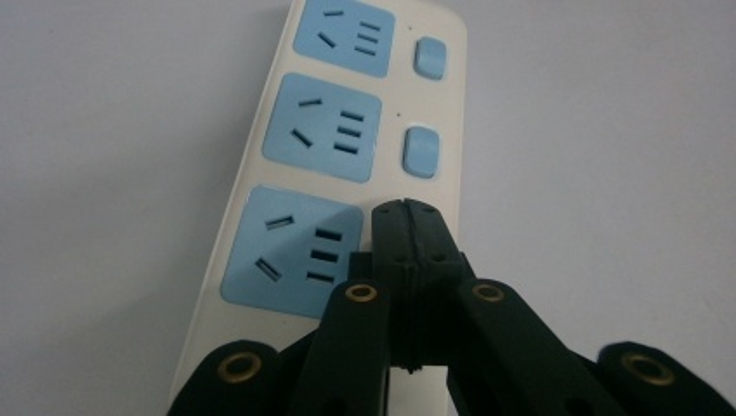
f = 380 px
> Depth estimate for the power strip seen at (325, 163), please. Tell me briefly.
Maybe 4.6 inches.
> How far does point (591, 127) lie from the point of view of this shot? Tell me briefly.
I'd say 7.6 inches.
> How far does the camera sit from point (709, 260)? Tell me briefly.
Estimated at 7.1 inches.
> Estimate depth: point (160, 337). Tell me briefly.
The depth is 4.5 inches.
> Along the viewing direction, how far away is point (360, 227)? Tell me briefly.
It's 4.4 inches away.
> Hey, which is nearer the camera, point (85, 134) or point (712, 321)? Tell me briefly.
Looks like point (85, 134).
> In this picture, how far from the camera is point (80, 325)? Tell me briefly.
The camera is 4.4 inches from point (80, 325).
